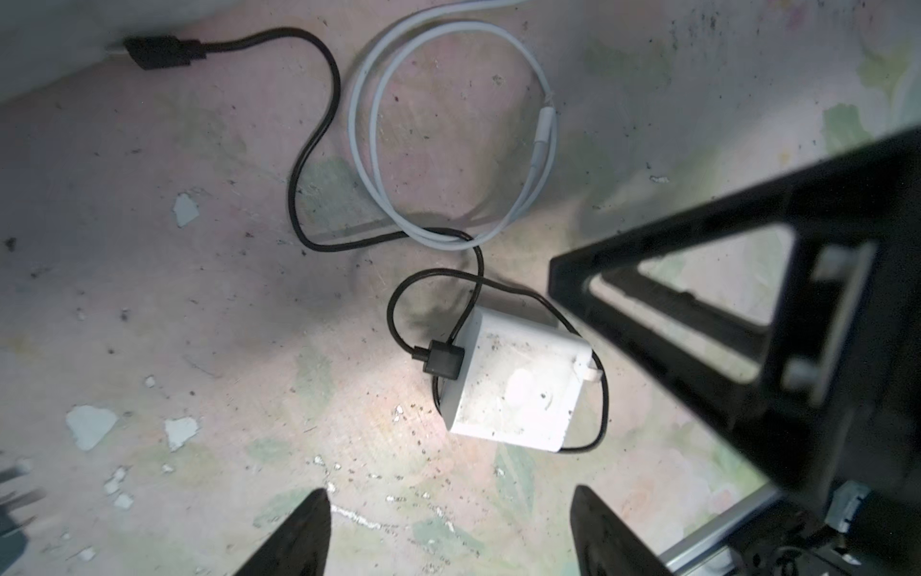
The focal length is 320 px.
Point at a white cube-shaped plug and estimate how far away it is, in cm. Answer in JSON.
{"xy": [510, 399], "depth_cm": 14.0}
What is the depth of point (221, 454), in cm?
15.0
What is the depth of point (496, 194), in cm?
15.3
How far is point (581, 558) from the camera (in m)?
0.088
